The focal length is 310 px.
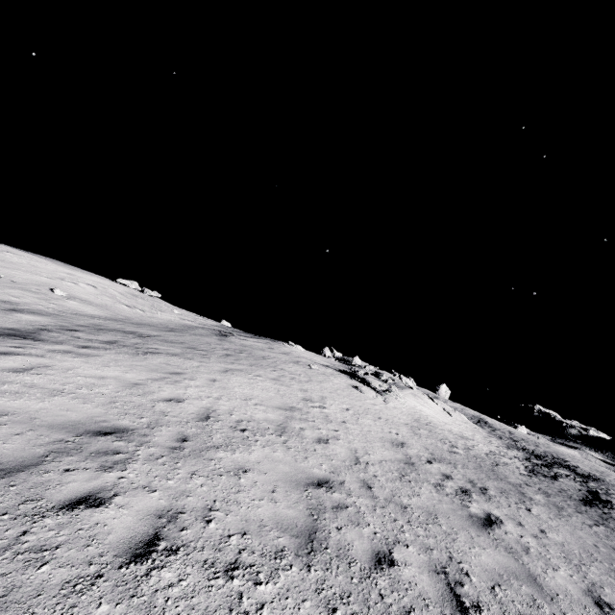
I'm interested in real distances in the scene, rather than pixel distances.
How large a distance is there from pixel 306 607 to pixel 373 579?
119cm

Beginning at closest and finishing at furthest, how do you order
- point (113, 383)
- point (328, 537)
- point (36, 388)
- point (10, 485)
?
point (10, 485) < point (328, 537) < point (36, 388) < point (113, 383)

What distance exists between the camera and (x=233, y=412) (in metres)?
8.41

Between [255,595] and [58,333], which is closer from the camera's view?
[255,595]

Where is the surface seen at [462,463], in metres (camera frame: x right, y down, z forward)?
(5.71, 5.74, 11.31)

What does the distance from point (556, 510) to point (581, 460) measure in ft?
75.7

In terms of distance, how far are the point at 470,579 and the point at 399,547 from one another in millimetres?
1093

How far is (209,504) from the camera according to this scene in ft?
14.8

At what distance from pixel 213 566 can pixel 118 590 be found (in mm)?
972

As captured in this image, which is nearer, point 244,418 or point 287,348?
point 244,418

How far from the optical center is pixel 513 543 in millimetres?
6391

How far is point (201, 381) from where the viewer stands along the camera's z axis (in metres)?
9.83

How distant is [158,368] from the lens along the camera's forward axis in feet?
32.1

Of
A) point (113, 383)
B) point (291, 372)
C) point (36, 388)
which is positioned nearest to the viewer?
point (36, 388)

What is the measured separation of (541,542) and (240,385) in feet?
29.1

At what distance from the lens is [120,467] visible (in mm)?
4719

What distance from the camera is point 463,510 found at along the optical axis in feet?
23.7

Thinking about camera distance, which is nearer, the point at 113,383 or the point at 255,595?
the point at 255,595

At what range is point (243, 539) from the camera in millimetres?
4055

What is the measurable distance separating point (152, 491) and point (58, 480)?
1.17 m

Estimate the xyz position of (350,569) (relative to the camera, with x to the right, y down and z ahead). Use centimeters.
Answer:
(58, 353, 415)

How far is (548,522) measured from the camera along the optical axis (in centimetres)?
825

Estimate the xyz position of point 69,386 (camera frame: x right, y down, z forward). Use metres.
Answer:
(-5.32, 1.77, 6.88)
